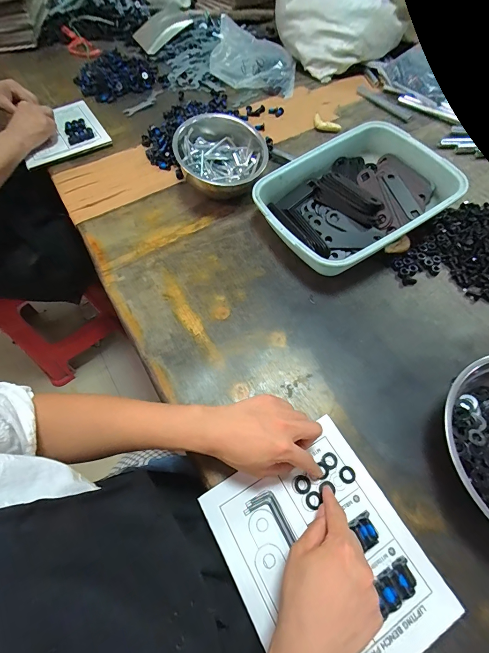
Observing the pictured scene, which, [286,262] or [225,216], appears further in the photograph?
[225,216]

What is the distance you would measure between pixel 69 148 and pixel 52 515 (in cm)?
78.5

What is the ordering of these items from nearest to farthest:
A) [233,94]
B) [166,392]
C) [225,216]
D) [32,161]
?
[166,392] < [225,216] < [32,161] < [233,94]

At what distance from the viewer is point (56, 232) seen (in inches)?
30.43

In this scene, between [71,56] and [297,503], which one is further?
[71,56]

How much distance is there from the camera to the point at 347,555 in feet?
0.877

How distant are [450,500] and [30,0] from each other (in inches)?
66.29

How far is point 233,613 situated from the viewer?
0.339 m

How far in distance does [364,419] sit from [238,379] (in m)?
0.177

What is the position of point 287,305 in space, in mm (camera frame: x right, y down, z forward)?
(70, -34, 503)

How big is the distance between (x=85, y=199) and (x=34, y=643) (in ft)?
2.184

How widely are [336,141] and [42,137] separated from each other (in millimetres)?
643

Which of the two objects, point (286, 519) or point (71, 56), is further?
point (71, 56)

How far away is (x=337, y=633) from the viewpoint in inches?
9.56

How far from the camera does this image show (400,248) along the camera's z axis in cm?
53.8

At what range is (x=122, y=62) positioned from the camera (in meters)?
0.910

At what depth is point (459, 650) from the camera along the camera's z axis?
30.0cm

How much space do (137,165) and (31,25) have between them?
84.0 cm

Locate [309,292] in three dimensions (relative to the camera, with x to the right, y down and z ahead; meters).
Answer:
(0.108, -0.056, 0.515)

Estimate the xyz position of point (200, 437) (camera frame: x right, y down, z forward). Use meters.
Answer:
(-0.048, 0.121, 0.340)

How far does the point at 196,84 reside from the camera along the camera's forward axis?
88.9cm

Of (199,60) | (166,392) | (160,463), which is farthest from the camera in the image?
(199,60)

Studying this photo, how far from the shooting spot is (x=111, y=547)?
0.228 metres
